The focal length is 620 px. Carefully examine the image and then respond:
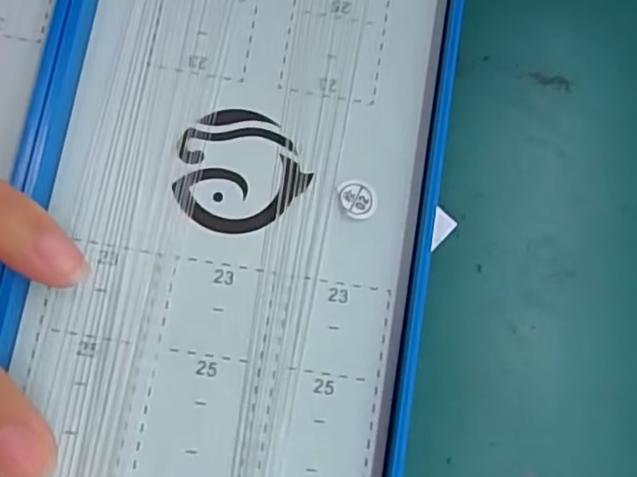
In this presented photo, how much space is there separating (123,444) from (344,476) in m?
0.047

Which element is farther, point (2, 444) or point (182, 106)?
point (182, 106)

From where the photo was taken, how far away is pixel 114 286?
0.444 feet

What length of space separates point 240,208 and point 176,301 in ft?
0.082

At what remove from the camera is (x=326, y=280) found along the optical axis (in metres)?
0.138

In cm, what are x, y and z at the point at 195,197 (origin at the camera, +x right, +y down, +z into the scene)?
(-2.7, -0.9, 13.9)

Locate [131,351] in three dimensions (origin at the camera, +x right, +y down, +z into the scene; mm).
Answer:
(-40, 24, 133)

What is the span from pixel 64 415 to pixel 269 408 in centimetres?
4.3

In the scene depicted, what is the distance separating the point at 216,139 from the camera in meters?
0.142

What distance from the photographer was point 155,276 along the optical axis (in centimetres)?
13.6

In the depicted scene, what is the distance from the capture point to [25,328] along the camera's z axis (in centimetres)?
13.2

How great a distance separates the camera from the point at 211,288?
0.137 metres

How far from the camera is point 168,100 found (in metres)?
0.144

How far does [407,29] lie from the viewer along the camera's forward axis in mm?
150

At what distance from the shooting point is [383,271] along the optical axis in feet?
0.457

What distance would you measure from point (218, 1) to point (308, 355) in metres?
0.085

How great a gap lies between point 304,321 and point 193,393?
0.028m

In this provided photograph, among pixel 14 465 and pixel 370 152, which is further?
pixel 370 152

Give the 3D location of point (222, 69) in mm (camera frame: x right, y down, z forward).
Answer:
(-22, -39, 144)

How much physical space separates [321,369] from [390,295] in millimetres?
22
